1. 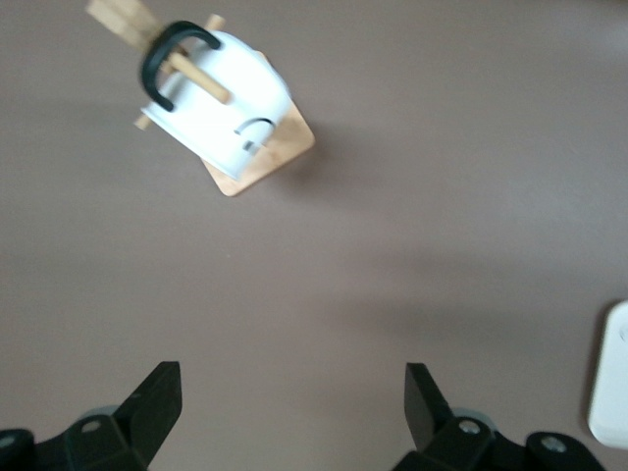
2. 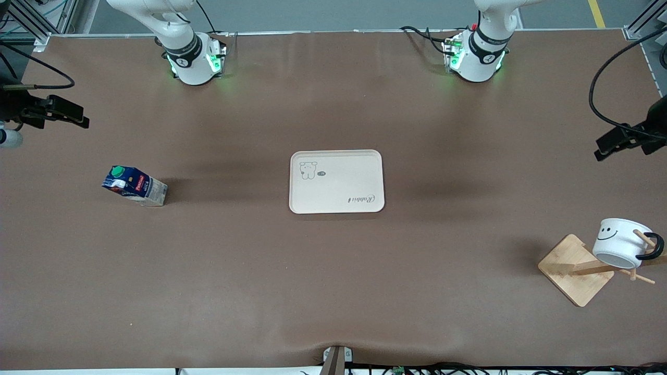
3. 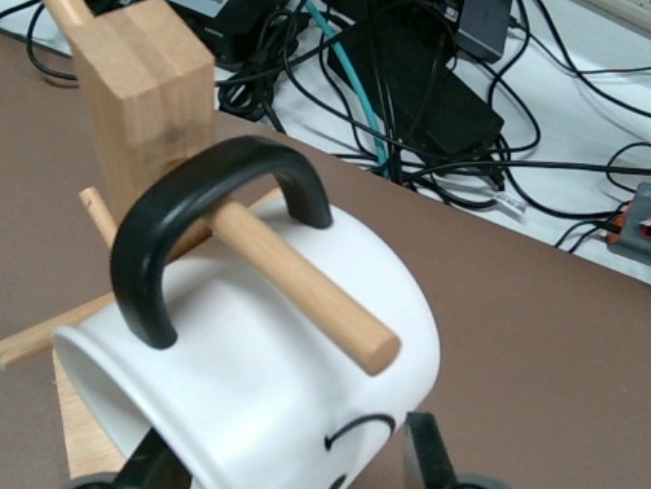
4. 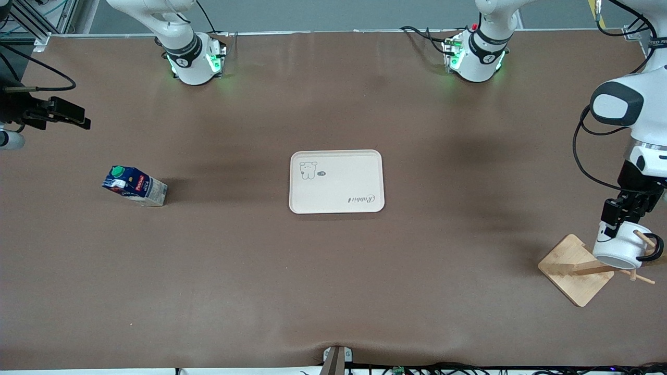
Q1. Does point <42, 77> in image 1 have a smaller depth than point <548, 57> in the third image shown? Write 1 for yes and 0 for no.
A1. 1

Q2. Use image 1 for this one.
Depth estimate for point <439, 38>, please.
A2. ~550 mm

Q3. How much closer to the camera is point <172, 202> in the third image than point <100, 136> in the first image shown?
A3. 466 mm

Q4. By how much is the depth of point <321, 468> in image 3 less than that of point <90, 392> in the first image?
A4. 472 mm

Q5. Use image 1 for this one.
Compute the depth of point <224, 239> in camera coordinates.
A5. ~590 mm

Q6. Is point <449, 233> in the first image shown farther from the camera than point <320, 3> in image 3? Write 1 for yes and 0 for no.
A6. 0

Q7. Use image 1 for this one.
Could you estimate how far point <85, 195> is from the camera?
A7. ~597 mm

